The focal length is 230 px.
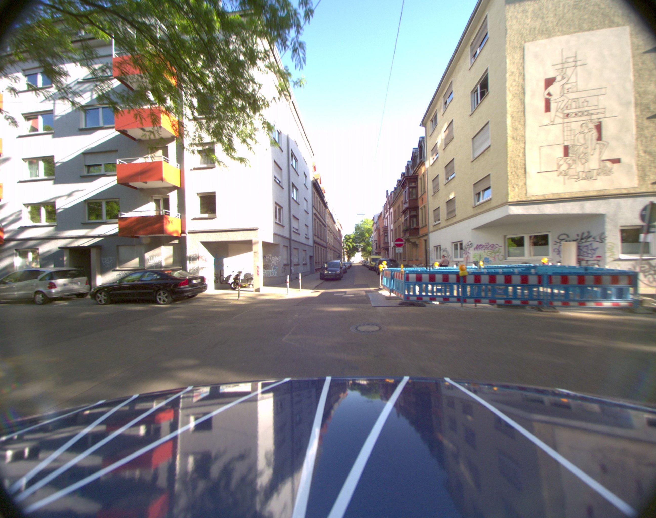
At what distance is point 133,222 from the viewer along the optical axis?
11.8m

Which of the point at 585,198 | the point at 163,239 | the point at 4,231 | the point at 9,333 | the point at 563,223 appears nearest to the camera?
the point at 9,333

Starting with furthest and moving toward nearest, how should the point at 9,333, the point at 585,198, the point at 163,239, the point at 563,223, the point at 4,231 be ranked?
1. the point at 4,231
2. the point at 163,239
3. the point at 563,223
4. the point at 585,198
5. the point at 9,333

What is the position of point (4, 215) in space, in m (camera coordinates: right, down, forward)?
(-20.01, -2.82, 14.18)

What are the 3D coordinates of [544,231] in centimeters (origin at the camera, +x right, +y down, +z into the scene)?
(1039, -146, 1114)

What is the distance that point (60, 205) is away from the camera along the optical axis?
13.7 meters

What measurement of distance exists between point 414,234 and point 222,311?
2195 cm

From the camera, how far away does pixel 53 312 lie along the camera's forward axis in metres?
9.24

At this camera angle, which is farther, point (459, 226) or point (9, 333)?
point (459, 226)

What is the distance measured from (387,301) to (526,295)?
4.63 metres

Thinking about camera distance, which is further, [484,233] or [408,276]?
[484,233]

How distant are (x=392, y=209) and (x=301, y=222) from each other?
26.4 metres

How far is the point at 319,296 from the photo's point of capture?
38.6ft

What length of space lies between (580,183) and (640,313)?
6387 millimetres

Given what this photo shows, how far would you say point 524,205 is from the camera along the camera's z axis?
33.5 ft

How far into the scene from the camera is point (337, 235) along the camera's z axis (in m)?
62.2

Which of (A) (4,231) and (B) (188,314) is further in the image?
(A) (4,231)

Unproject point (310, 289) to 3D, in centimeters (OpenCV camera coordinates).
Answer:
(-114, 173, 1413)

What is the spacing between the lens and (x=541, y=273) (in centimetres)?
973

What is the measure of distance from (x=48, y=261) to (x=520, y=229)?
26809 millimetres

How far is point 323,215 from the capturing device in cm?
3790

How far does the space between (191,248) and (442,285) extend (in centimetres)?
1255

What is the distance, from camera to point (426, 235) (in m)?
22.9
